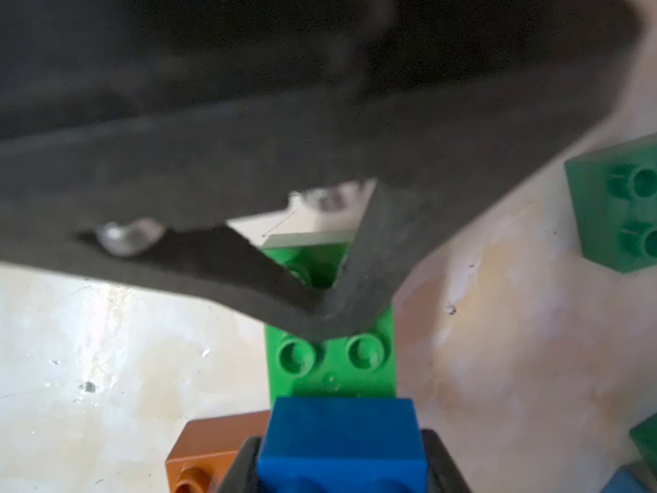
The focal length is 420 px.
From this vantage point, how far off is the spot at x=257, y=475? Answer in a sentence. Measured from the camera, the spot at x=257, y=475 is 8.3cm away.
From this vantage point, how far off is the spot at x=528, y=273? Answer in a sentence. Measured from the camera, the spot at x=528, y=273 is 13.8cm away.
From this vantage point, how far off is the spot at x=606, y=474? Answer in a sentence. Measured from the camera, the spot at x=606, y=474 is 15.1cm away.
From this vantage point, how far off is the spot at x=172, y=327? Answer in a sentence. Measured from the camera, the spot at x=172, y=327 is 14.3cm away.
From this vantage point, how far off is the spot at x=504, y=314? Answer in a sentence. Measured from the camera, the spot at x=504, y=314 is 14.1cm away.
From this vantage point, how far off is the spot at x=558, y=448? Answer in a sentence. Measured from the camera, the spot at x=558, y=448 is 14.9cm away.
